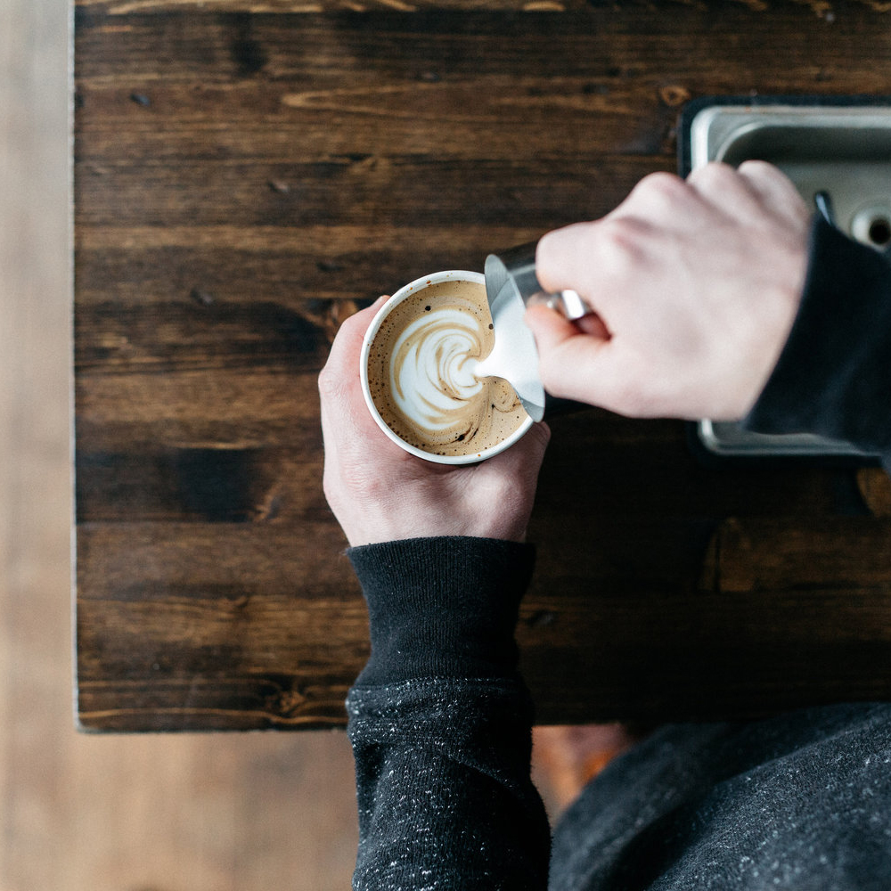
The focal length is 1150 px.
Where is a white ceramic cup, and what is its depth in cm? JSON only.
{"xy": [368, 392], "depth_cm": 55.9}
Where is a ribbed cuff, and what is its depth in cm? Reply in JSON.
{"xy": [441, 607], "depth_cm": 59.0}
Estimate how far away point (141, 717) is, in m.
0.664
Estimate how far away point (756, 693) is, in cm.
66.6
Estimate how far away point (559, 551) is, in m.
0.667
